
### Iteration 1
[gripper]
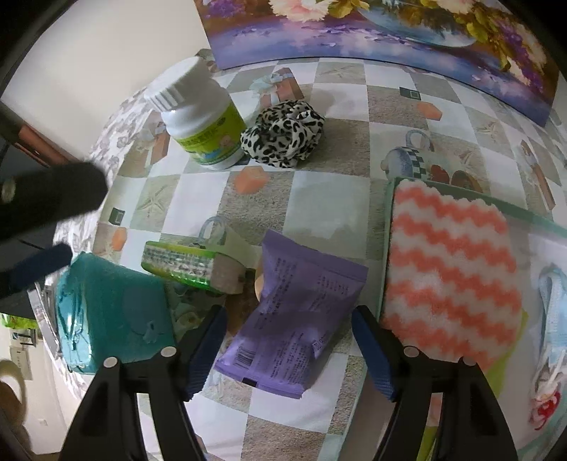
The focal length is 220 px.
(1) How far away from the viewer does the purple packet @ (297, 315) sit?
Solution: 4.5 inches
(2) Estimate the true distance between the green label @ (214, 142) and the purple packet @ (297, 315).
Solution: 5.6 inches
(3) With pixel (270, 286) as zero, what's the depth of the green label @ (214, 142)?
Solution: 1.5 inches
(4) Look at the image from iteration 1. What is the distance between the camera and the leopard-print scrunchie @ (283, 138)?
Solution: 5.4 inches

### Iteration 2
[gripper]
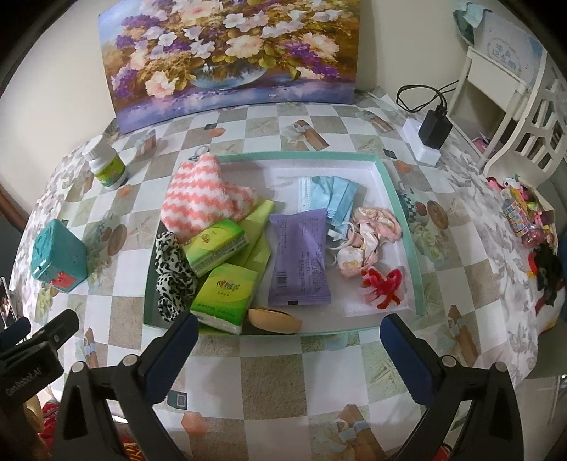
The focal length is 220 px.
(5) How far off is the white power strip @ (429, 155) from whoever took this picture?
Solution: 12.5 inches
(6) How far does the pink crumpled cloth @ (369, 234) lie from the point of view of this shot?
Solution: 8.8 inches
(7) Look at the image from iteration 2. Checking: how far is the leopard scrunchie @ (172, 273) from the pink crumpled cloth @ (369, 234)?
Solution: 8.1 inches
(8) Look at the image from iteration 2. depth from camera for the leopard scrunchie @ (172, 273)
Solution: 7.3 inches
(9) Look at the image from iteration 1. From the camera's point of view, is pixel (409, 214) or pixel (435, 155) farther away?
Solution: pixel (435, 155)
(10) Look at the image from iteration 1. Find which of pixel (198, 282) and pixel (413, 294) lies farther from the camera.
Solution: pixel (198, 282)
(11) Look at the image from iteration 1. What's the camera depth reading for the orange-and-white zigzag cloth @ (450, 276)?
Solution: 3.4 inches
